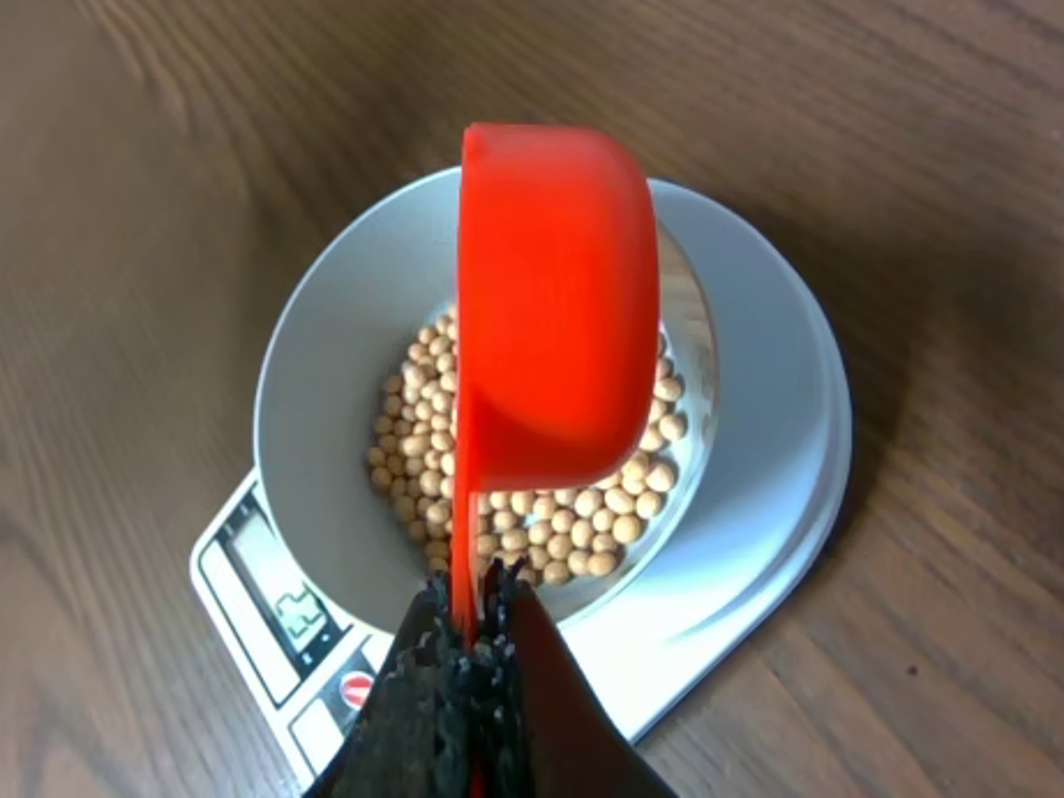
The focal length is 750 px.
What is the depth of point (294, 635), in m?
0.26
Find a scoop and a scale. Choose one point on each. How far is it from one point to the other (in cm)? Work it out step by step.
Scoop: at (557, 229), depth ~ 10.2 cm
Scale: at (649, 644), depth ~ 18.8 cm
Difference across the image ~ 9.4 cm
Depth difference = 18.8 - 10.2 = 8.6 cm
Total distance = sqrt(difference across the image**2 + depth difference**2) = sqrt(9.4**2 + 8.6**2) = 12.7 cm
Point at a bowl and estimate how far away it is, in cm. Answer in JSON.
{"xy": [377, 289], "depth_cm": 21.9}
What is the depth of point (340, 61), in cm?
35.6
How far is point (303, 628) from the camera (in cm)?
25.4
